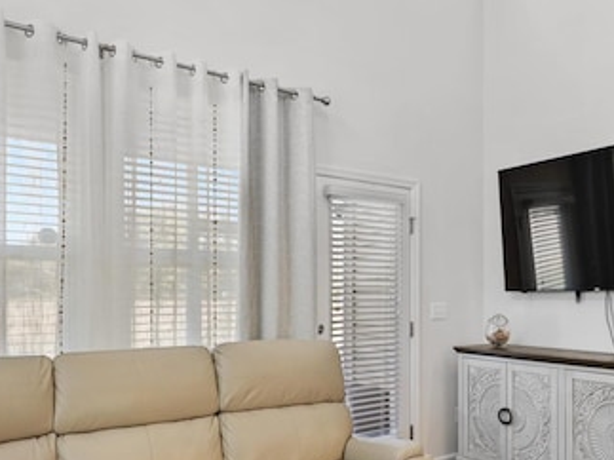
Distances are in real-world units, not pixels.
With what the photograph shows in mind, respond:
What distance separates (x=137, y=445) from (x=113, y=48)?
6.17 feet

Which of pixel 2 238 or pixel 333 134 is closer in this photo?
pixel 2 238

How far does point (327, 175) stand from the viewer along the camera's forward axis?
12.5 feet

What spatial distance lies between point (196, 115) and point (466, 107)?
7.18 feet

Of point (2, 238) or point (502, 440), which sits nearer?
point (2, 238)

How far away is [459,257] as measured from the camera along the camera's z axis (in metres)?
4.36

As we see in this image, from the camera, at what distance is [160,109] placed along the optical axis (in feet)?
10.7

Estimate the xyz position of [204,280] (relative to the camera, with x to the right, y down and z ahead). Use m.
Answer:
(-0.52, 0.28, 3.25)

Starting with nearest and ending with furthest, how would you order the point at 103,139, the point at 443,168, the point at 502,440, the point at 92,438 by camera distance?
1. the point at 92,438
2. the point at 103,139
3. the point at 502,440
4. the point at 443,168

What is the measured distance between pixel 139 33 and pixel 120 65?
13.1 inches

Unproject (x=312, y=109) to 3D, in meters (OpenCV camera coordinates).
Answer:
(0.06, -0.70, 3.65)

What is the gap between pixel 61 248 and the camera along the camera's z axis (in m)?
2.95

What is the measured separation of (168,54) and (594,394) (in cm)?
293

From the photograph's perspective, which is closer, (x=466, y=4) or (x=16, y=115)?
(x=16, y=115)

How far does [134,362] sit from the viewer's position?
277 centimetres

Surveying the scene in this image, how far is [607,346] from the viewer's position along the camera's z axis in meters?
3.51

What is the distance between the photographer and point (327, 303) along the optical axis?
3.73 metres

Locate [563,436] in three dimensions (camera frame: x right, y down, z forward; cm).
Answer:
(151, 121, 321)

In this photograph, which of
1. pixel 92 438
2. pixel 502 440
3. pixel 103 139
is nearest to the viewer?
pixel 92 438

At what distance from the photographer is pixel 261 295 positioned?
3377 millimetres

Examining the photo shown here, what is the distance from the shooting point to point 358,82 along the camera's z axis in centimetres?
406

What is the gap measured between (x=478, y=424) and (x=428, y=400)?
40cm

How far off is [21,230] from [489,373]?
9.08 ft
